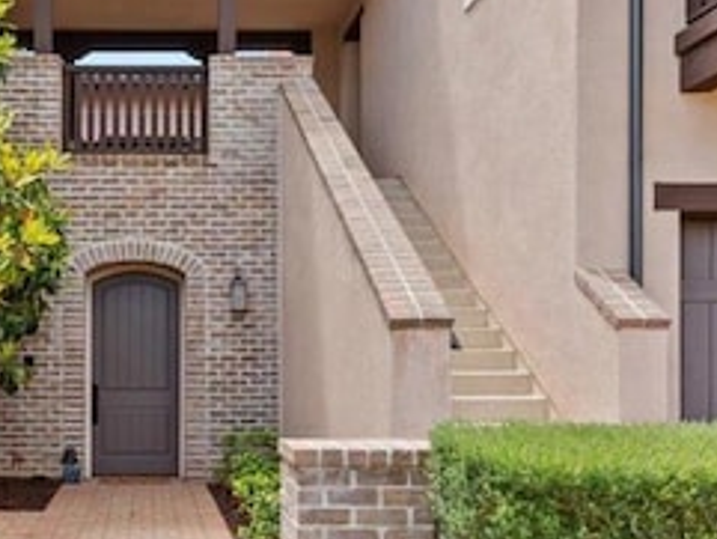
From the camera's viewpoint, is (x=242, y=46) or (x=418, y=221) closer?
(x=418, y=221)

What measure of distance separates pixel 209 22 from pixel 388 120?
3.89 metres

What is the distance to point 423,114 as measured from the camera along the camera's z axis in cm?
1027

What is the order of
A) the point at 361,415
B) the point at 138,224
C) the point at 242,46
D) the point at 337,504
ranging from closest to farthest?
the point at 337,504, the point at 361,415, the point at 138,224, the point at 242,46

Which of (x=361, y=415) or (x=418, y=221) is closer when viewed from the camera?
(x=361, y=415)

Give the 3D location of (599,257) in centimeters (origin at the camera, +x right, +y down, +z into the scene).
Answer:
(160, -5, 709)

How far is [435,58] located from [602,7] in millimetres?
2977

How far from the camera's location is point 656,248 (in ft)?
23.6

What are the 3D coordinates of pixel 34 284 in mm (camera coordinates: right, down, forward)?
(-2932, 117, 8103)

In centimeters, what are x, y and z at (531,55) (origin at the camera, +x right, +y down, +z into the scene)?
(122, -159, 781)

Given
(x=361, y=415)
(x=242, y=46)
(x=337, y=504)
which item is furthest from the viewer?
(x=242, y=46)

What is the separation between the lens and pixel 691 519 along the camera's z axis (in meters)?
3.42

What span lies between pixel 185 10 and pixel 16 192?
8.43 m

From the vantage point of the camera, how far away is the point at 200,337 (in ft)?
32.3

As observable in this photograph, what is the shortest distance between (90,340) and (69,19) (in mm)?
5649

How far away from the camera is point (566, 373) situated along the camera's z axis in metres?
7.05

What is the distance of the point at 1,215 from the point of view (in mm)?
5438

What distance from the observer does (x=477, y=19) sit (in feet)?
29.6

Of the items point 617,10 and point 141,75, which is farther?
point 141,75

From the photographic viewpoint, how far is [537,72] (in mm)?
7678

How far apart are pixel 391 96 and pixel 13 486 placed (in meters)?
6.21

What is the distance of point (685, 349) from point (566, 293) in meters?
1.05

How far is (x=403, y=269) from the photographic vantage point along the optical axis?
6.65 m
